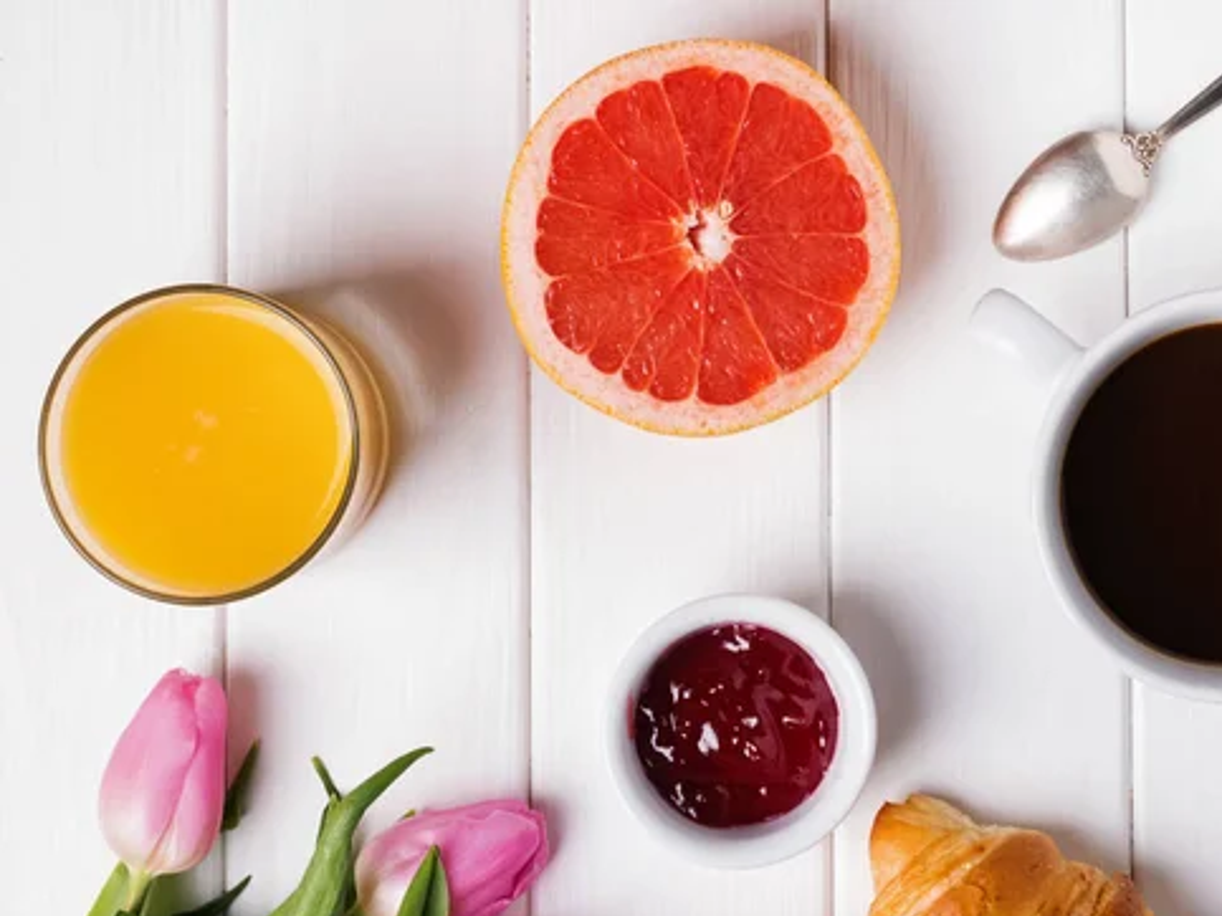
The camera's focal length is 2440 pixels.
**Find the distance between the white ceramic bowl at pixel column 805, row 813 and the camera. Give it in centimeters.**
58.8 cm

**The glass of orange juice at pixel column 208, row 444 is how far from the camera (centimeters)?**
58.2 cm

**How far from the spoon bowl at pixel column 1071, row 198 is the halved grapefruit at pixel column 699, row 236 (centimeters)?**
9.3 cm

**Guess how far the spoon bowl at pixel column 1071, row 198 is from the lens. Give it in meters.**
0.601 m

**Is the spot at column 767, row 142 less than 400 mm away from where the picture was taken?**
no

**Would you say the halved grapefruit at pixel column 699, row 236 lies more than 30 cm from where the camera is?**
yes

